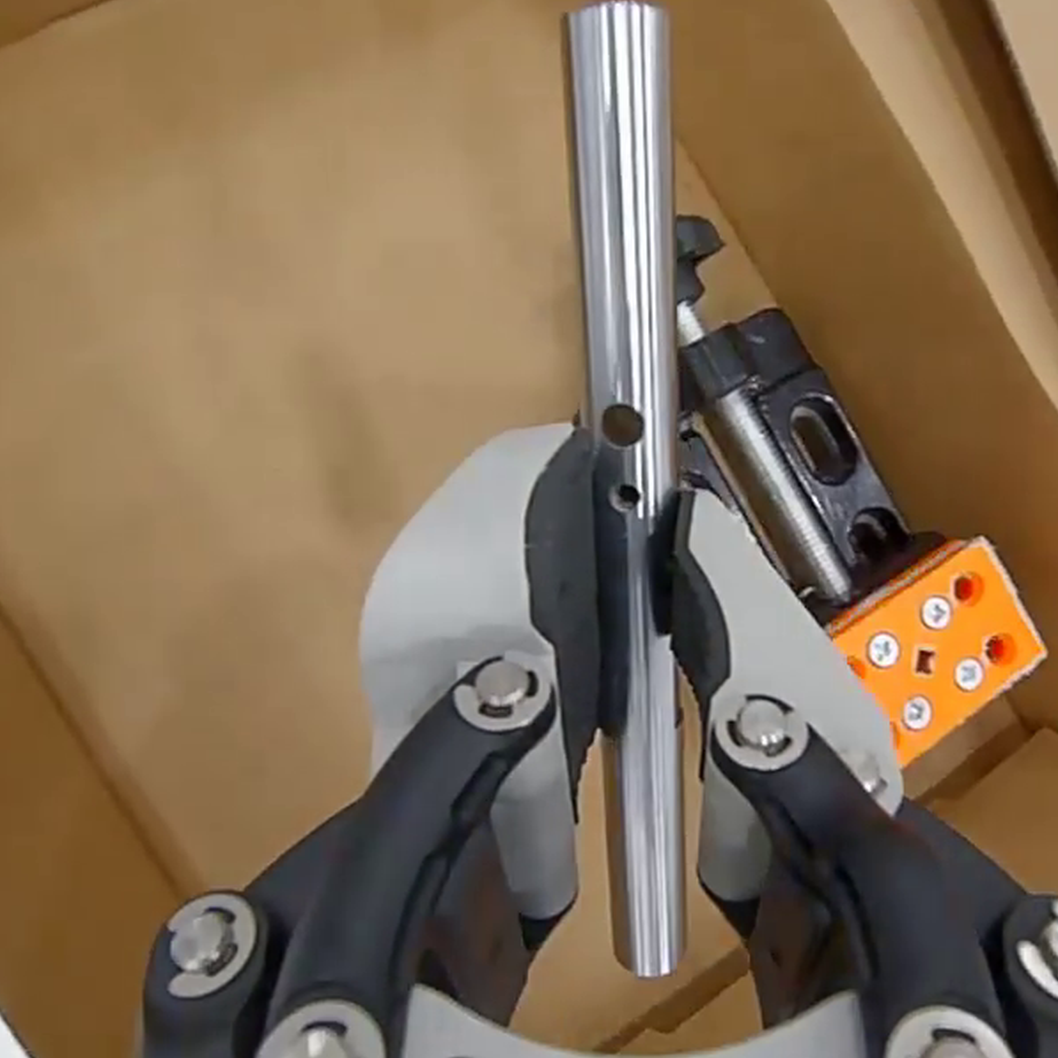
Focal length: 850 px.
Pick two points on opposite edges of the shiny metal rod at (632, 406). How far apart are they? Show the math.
Actual span: about 14.9 cm
Edges: (615, 2), (657, 975)
Span in the image = sqrt((657 - 615)^2 + (975 - 2)^2) = 974 px
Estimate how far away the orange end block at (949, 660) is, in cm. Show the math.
Actual span: about 3.4 cm
Edges: (897, 582), (982, 708)
Span in the image = sqrt((982 - 897)^2 + (708 - 582)^2) = 152 px
Depth = focal length * actual span / span in the image = 850 * 3.4 / 152 = 19.0 cm
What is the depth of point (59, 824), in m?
0.151
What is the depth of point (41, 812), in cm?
14.8
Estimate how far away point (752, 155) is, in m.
0.211
